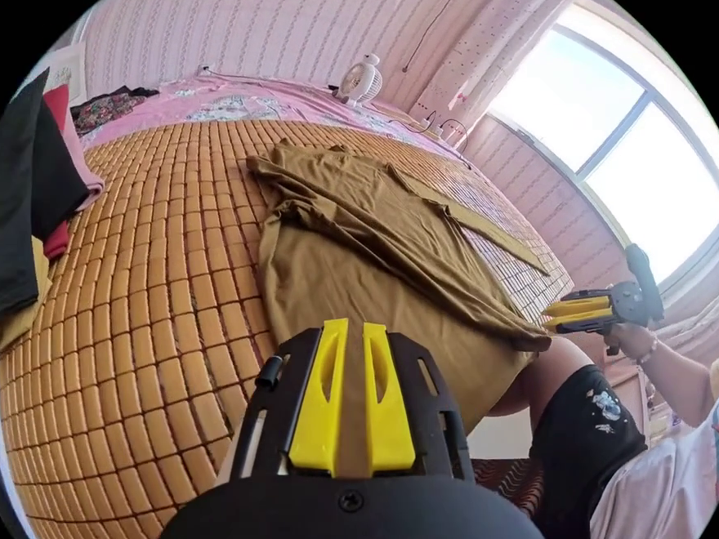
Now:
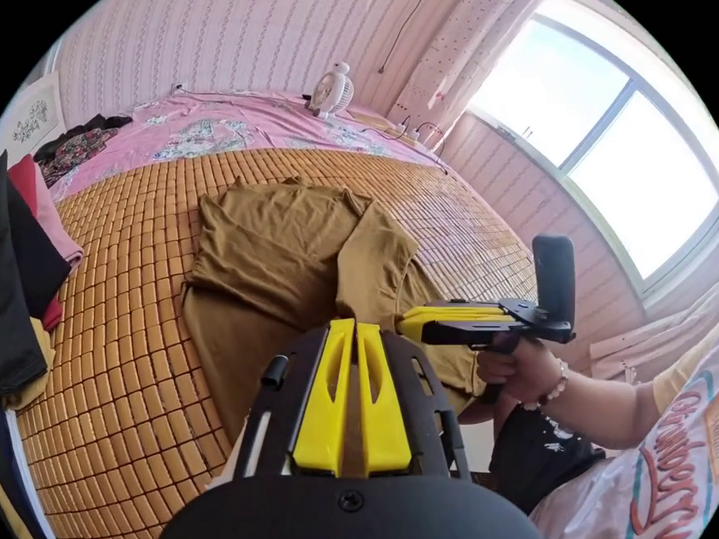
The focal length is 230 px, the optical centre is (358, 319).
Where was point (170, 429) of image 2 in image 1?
[182, 377]
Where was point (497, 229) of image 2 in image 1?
[519, 224]
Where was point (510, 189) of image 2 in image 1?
[528, 191]
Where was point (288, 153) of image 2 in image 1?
[322, 128]
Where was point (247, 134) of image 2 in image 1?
[279, 109]
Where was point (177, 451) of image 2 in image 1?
[189, 406]
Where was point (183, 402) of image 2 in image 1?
[204, 342]
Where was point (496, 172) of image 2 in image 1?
[515, 173]
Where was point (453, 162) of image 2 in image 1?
[475, 160]
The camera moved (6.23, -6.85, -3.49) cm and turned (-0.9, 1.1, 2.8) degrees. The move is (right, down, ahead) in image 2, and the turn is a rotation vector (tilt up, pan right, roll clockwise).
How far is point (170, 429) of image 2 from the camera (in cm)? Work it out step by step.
Match in image 1: (182, 377)
Lens distortion: too large to triangulate
Depth ≈ 18.1 cm
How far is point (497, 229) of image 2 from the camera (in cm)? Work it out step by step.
Match in image 1: (519, 224)
Lens distortion: too large to triangulate
Depth ≈ 80.6 cm
